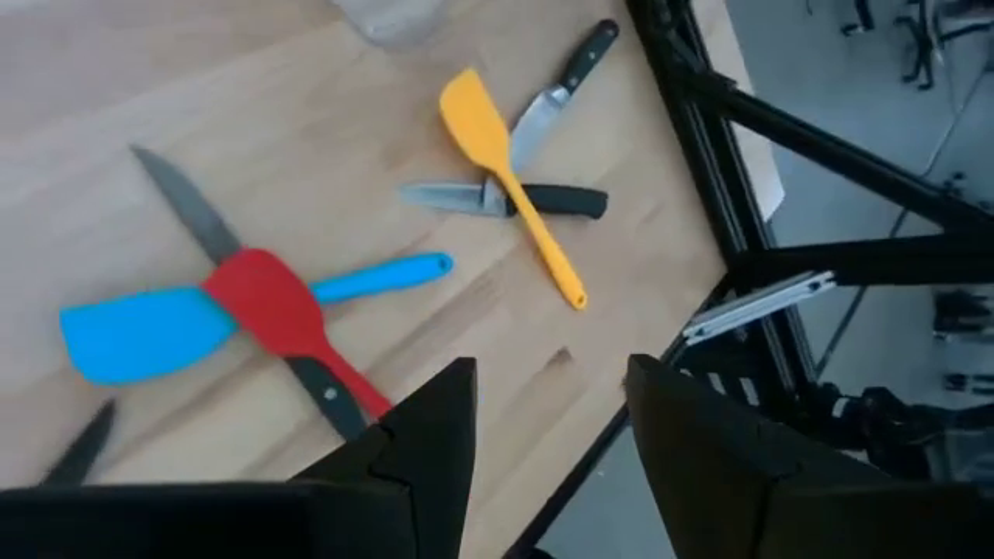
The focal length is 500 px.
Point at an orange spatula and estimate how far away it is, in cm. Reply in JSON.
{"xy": [477, 129], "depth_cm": 34.0}
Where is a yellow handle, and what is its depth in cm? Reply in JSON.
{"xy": [564, 274], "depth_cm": 40.0}
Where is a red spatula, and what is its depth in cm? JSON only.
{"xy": [253, 284], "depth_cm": 26.0}
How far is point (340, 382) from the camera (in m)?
0.293
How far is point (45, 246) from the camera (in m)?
0.225
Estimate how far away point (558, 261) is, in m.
0.395
